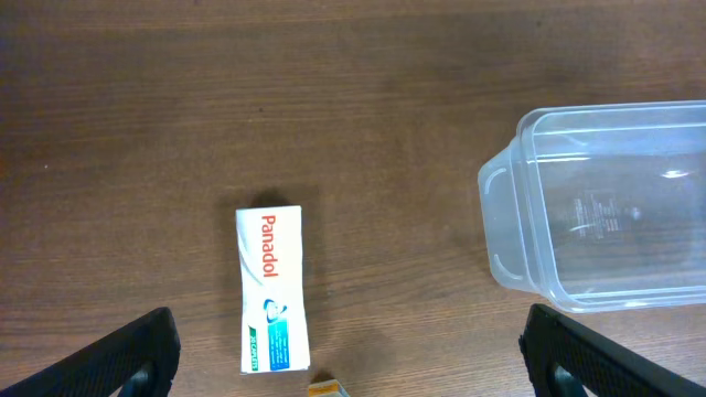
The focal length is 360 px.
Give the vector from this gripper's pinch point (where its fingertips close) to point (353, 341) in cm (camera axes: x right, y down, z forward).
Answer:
(0.1, 8.3, 19.9)

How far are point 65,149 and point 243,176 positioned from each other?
0.506 ft

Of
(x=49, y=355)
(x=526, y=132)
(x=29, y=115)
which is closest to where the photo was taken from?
(x=526, y=132)

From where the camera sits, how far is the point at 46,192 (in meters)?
0.30

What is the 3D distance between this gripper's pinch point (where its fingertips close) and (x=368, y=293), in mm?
213

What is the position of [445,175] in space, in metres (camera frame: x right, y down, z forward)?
(0.084, -0.022, 0.329)

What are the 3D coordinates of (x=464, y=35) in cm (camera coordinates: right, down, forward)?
(11.2, -16.6, 36.1)

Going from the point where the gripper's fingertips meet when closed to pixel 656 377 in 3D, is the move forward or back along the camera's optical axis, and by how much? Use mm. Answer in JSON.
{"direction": "back", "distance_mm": 36}

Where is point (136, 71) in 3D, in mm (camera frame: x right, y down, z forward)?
(-200, -118, 326)

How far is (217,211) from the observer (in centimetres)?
30.6

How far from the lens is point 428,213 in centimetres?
32.1

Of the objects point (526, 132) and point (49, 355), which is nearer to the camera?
point (526, 132)

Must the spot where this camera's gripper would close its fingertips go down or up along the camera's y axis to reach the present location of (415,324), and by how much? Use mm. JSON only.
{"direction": "down", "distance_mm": 72}

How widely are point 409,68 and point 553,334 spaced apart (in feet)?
1.02

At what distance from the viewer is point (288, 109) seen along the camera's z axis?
0.33m

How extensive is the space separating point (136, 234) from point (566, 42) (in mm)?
452

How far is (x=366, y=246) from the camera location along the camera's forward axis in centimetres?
31.1

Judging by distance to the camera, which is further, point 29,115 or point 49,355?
point 29,115

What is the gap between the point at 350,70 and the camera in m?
0.34

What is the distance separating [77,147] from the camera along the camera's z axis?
30.8 cm

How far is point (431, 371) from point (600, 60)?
0.35 m

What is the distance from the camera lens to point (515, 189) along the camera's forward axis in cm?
25.2

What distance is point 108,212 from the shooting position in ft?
0.98

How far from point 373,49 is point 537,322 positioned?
31.6cm

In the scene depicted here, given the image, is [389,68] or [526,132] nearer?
[526,132]

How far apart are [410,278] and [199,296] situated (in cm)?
17.6

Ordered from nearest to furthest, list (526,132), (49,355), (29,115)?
(526,132), (49,355), (29,115)
